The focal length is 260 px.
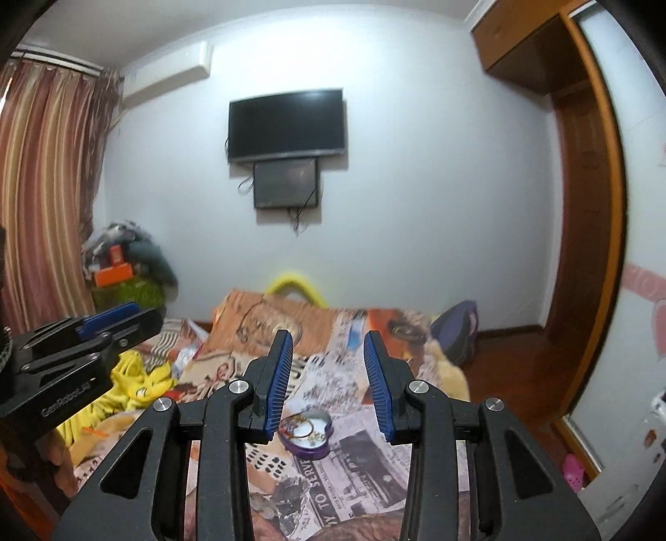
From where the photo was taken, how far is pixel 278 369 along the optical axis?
9.2 centimetres

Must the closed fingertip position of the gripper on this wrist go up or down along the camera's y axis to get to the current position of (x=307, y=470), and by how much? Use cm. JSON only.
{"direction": "down", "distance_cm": 27.1}

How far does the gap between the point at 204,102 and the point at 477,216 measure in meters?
2.039

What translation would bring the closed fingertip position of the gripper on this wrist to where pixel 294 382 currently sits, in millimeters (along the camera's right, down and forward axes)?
(-68, 201, 407)

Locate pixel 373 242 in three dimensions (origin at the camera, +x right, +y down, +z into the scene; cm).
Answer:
(29.5, -20.1, 155.7)

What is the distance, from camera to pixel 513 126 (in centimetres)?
124.9

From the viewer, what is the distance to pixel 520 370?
1.261 meters

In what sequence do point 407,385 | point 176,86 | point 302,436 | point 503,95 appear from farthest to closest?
point 176,86 → point 503,95 → point 302,436 → point 407,385

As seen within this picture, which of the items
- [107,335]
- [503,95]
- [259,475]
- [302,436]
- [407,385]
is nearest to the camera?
[407,385]

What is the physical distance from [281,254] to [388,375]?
156.7 cm

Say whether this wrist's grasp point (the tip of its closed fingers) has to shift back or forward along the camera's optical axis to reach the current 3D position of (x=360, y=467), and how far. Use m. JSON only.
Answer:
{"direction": "forward", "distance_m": 0.190}

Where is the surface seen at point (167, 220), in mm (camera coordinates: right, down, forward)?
(-1145, -399, 1595)

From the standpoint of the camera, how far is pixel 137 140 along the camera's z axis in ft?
4.713

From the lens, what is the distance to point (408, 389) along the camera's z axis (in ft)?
0.248

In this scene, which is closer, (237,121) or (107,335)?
(107,335)

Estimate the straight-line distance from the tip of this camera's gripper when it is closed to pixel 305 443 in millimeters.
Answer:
335

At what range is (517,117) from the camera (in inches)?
48.13

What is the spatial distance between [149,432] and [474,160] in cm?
185.4

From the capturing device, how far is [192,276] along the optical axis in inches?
66.71

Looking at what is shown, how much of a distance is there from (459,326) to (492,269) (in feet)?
1.769

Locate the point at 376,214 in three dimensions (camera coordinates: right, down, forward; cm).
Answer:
(30.9, -37.2, 151.0)

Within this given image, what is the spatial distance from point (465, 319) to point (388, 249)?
2.121ft

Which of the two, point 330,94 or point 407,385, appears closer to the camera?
point 407,385

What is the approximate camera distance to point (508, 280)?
1555 millimetres

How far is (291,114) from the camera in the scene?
130.9 cm

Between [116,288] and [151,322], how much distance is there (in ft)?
5.439
